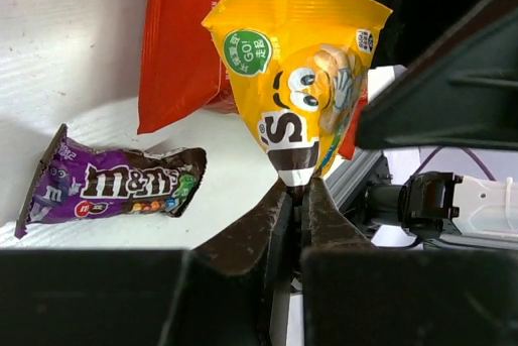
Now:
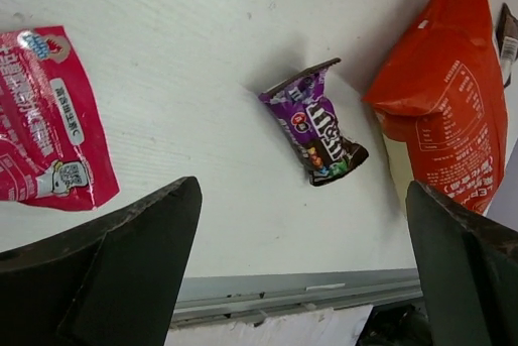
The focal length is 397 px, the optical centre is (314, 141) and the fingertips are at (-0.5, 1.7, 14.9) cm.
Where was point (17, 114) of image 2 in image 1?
out of view
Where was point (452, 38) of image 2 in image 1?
out of view
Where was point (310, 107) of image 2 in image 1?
[84, 190]
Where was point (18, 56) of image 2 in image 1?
out of view
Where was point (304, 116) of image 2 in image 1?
[88, 202]
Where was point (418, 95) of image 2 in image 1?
[191, 83]
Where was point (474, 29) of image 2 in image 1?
out of view
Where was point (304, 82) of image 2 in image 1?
[52, 174]
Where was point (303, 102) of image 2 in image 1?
[70, 194]
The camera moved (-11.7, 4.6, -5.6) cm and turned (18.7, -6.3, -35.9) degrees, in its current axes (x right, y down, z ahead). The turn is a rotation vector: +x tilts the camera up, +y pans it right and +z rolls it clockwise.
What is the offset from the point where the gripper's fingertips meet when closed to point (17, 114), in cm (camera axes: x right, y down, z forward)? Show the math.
Match in image 1: out of view, so can't triangulate
Estimated depth ≈ 16.6 cm
Right of the camera ≈ -12.6 cm
Down from the camera ≈ -1.1 cm
From the fingertips = (right, down, depth) - fingertips = (-12.6, -1.1, 16.6) - (-0.5, 1.7, 14.9) = (-12.1, -2.8, 1.7) cm
If I closed now, would that point be between the fingertips? no
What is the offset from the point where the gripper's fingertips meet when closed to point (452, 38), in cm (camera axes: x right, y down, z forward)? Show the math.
Match in image 1: out of view, so can't triangulate
Estimated depth ≈ 33.4 cm
Right of the camera = (x - centre x) * depth / focal length = (452 - 314) * 33.4 / 397 = 11.6 cm
Down from the camera = (y - centre y) * depth / focal length = (38 - 141) * 33.4 / 397 = -8.7 cm
From the fingertips = (right, down, depth) - fingertips = (11.6, -8.7, 33.4) - (-0.5, 1.7, 14.9) = (12.1, -10.4, 18.5) cm
If I closed now, would that point be between the fingertips? no
